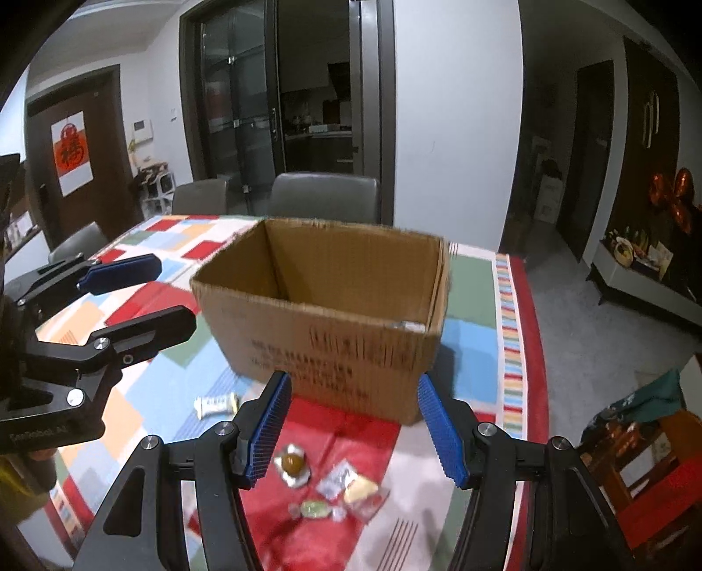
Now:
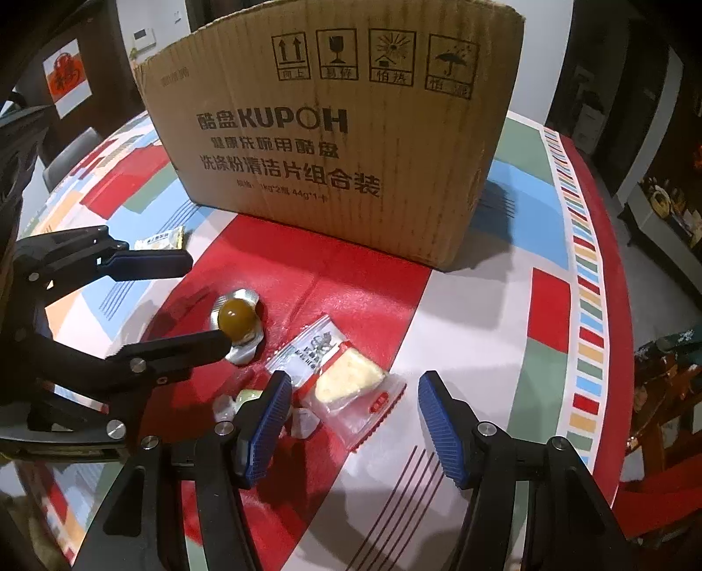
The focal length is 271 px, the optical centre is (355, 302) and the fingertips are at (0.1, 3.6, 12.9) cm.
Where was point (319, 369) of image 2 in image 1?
[344, 488]
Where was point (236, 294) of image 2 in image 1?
[289, 449]
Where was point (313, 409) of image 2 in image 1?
[344, 507]
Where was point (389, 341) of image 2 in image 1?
[379, 469]
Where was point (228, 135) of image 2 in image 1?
[275, 356]
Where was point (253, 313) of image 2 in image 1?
[303, 460]
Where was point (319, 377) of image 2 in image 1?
[345, 491]
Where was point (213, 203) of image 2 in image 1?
[253, 376]
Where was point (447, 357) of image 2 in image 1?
[413, 476]
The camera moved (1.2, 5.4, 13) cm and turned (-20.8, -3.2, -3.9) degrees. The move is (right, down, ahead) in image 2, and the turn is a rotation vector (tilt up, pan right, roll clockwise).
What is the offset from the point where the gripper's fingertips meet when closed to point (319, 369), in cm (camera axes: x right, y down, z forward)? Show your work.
Match in image 1: (344, 488)
Lens distortion: too large to triangulate
Depth ≈ 12.8 cm
Right of the camera = (x − centre x) × depth / focal length = (319 − 355) × 12.8 / 271 = -1.7 cm
Down from the camera = (y − centre y) × depth / focal length = (369 − 302) × 12.8 / 271 = 3.2 cm
From the fingertips = (right, down, depth) − fingertips = (-1.7, 3.2, 12.8) − (0.1, 3.6, 12.9) = (-1.8, -0.4, -0.1) cm
Between the fingers? yes
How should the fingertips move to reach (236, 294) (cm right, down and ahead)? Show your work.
Match in image 1: (289, 449)
Lens distortion: too large to triangulate
Depth ≈ 15.3 cm
Right of the camera ≈ -7.2 cm
Down from the camera ≈ -0.5 cm
From the fingertips = (right, down, depth) − fingertips = (-7.2, -0.5, 15.3) − (0.1, 3.6, 12.9) = (-7.3, -4.1, 2.4) cm
Between the fingers? no
